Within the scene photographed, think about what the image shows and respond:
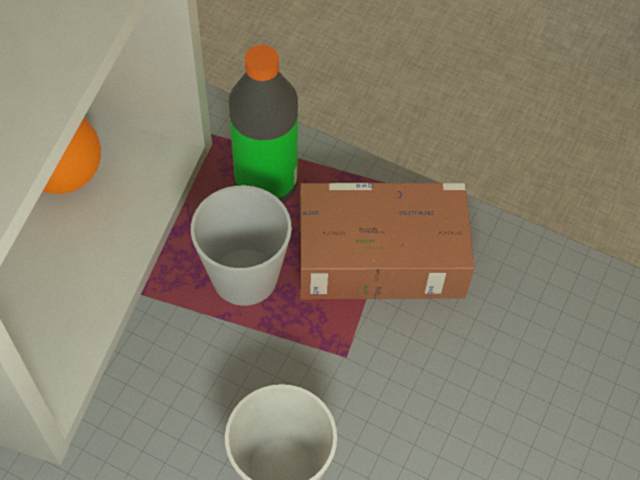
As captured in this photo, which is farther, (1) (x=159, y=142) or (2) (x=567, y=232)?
(2) (x=567, y=232)

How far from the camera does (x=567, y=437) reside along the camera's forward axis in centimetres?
94.3

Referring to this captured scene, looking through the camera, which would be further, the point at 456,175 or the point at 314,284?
the point at 456,175

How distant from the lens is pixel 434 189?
3.296ft

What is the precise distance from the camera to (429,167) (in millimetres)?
2071

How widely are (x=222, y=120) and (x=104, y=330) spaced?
27.7cm

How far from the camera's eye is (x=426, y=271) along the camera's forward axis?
96.4 centimetres

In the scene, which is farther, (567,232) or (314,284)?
(567,232)

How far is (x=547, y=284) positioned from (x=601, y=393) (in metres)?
0.12

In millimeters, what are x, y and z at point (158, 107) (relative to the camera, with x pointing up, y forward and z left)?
(132, 1043, 161)

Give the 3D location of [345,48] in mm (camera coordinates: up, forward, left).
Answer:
(408, 2224, -54)

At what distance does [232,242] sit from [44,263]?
0.18 m

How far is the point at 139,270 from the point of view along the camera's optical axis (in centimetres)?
100.1

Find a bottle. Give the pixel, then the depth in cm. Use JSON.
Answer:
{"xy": [264, 126], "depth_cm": 94.5}

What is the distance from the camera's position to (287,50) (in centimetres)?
221.8

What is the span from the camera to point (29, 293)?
98.5cm

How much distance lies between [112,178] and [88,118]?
0.270 feet

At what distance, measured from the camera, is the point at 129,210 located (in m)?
1.03
